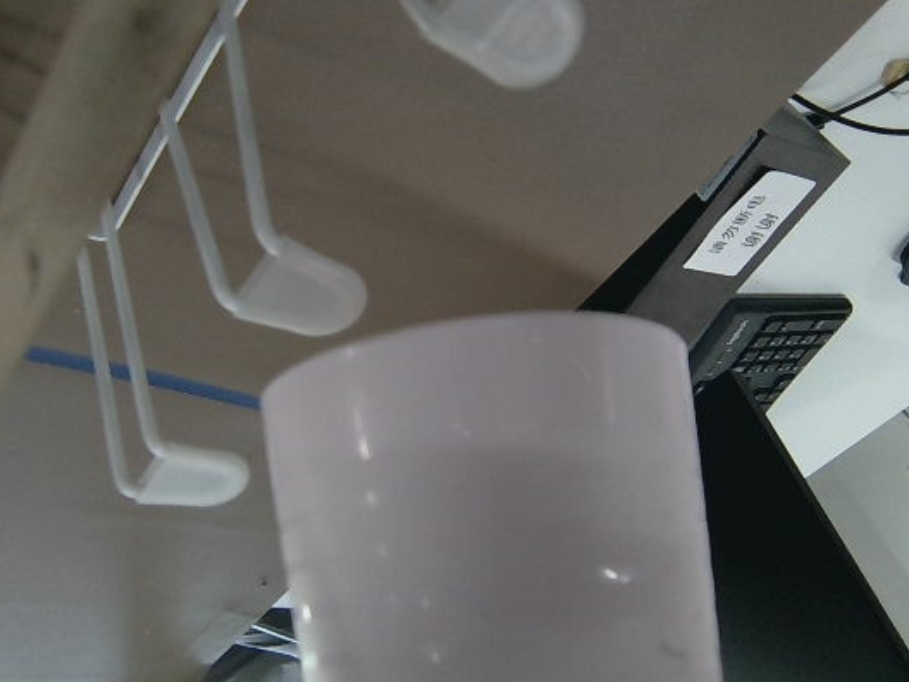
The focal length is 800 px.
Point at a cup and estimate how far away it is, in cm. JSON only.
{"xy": [486, 477], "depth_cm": 11.0}
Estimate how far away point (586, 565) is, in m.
0.111
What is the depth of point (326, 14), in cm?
28.0
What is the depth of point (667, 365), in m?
0.128
